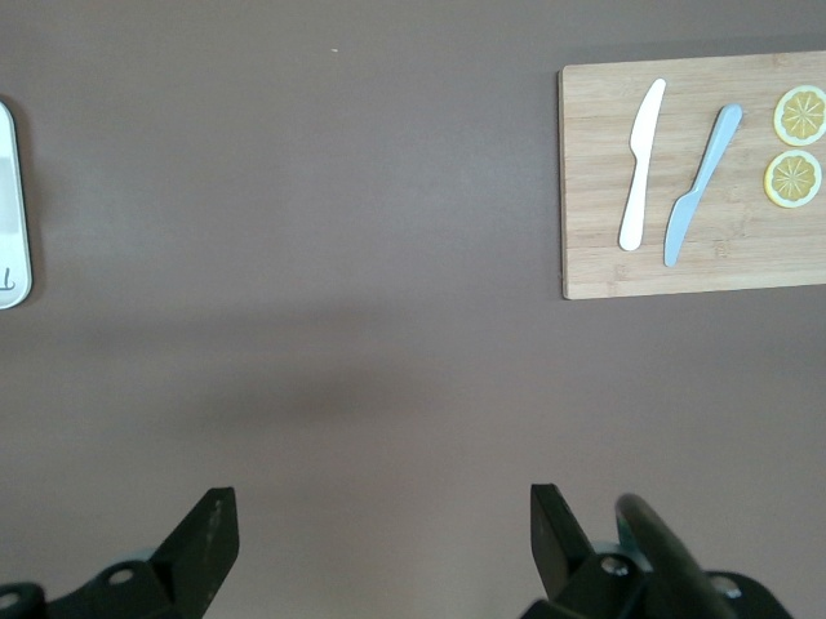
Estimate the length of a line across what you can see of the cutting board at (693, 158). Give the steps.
True span ≈ 23.5 cm
Edges: (688, 60), (701, 290)
Span in pixels = √((701 - 688)² + (290 - 60)²) = 230 px
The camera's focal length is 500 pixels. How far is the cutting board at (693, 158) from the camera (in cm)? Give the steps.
Distance = focal length · true span / span in pixels = 500 · 23.5 / 230 = 51.1 cm
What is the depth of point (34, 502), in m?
0.56
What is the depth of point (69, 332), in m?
0.54
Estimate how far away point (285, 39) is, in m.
0.50
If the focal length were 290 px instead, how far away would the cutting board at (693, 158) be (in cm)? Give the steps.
Distance = focal length · true span / span in pixels = 290 · 23.5 / 230 = 29.6 cm
